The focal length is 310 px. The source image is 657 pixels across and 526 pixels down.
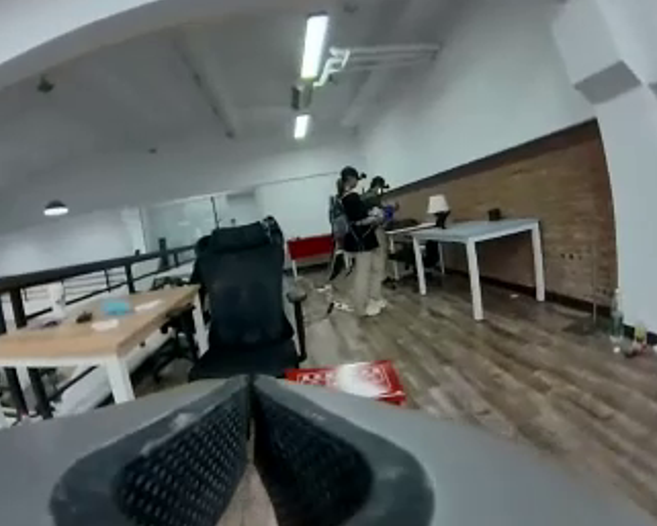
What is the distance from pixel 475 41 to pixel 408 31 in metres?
1.06

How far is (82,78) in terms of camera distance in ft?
8.22

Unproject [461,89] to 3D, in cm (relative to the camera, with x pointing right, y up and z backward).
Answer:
(150.4, 179.9, -302.7)

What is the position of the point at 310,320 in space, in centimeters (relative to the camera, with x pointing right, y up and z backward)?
(-19.4, -64.1, -347.6)

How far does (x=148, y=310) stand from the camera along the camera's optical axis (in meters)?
1.31

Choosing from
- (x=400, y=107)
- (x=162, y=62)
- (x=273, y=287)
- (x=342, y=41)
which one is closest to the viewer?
(x=273, y=287)

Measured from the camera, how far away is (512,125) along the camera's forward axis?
2542mm

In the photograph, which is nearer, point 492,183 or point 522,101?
point 522,101

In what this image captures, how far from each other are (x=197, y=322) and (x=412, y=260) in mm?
2964

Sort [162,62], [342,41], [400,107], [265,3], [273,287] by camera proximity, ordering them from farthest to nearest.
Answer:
[400,107], [342,41], [162,62], [273,287], [265,3]

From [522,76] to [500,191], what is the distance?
1198 millimetres

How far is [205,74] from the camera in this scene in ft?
11.25

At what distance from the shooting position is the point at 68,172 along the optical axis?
417.5 cm

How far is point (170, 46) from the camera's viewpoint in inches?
102.75

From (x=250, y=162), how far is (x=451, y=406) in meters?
4.82

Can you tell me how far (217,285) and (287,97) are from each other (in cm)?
416.6

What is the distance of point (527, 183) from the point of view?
2.73 metres

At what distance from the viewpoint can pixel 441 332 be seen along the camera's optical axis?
2608 mm

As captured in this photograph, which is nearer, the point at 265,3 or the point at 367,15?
the point at 265,3

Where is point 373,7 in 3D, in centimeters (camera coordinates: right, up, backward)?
(61.3, 265.1, -270.4)

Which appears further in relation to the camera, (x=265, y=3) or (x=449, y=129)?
(x=449, y=129)

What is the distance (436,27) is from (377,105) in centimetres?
233.1

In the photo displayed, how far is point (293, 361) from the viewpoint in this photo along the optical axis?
1.39m
